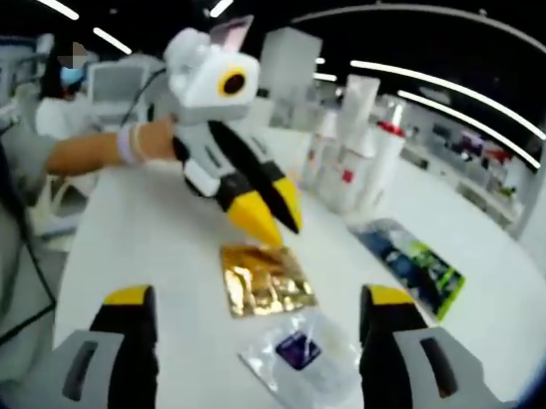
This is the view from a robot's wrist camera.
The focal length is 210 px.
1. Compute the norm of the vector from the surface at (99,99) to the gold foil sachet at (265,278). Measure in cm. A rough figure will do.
~161 cm
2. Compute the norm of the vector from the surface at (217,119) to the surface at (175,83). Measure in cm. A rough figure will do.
~5 cm
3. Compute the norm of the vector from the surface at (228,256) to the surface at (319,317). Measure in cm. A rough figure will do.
~9 cm
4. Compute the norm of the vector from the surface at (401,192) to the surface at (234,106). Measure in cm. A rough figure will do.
~43 cm
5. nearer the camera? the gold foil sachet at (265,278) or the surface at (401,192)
the gold foil sachet at (265,278)
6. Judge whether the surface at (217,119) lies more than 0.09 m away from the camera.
yes
